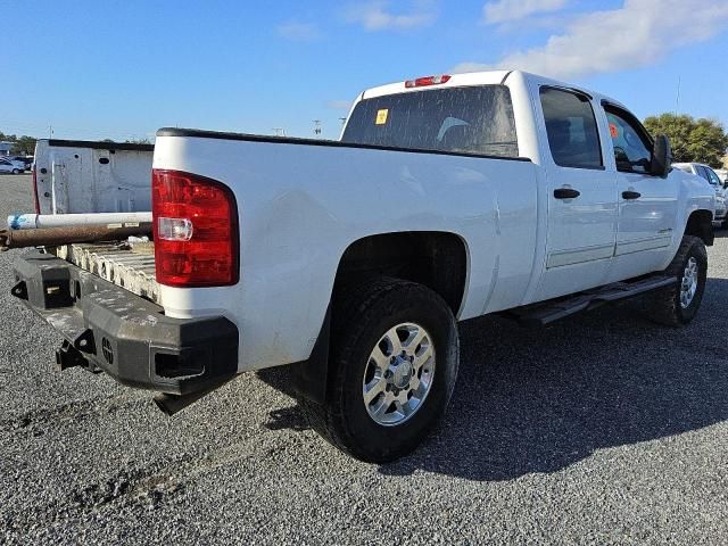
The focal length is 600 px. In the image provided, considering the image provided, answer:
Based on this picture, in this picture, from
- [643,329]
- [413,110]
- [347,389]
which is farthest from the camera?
[643,329]

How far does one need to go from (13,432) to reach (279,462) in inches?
59.1

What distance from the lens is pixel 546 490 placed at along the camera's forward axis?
2.88 meters

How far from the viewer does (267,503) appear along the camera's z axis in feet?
8.88

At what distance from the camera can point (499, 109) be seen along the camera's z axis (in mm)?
4043

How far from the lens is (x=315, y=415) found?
2.97m

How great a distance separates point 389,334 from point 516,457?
3.20ft

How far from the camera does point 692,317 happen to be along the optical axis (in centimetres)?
604

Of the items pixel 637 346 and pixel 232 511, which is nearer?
pixel 232 511

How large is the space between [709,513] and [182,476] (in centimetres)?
246

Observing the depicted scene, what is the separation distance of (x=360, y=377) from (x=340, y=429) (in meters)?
0.27

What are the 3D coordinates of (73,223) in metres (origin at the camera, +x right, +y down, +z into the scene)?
(-1.61, -0.27, 3.32)

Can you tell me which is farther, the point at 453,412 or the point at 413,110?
the point at 413,110

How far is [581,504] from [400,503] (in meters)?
0.84

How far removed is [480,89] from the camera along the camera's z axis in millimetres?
4148

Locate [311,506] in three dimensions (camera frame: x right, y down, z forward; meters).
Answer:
(-0.24, 1.05, 2.69)

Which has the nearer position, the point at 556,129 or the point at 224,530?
the point at 224,530

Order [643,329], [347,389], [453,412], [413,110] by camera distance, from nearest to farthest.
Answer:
[347,389]
[453,412]
[413,110]
[643,329]

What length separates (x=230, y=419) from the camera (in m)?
3.55

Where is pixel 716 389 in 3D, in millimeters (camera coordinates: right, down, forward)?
(2492, 825, 4250)

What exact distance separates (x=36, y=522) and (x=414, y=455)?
1775 millimetres

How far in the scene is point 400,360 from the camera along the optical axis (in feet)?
10.2

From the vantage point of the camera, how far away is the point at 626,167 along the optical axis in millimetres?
4859
